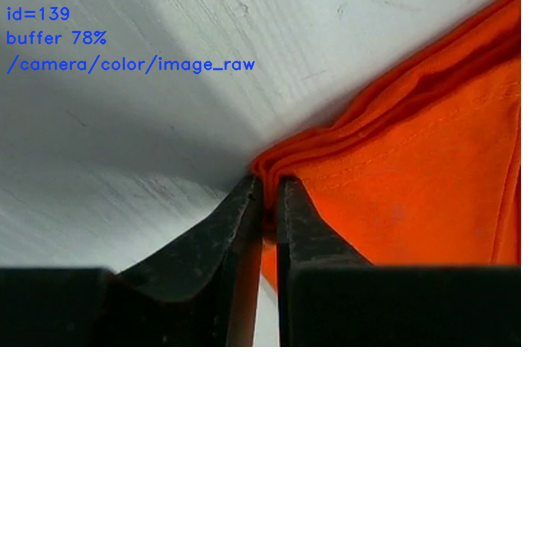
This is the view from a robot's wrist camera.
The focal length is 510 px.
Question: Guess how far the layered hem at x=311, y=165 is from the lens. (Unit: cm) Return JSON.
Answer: {"estimate_cm": 14.5}

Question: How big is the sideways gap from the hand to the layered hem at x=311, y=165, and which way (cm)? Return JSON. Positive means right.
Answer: {"right_cm": 1.2}

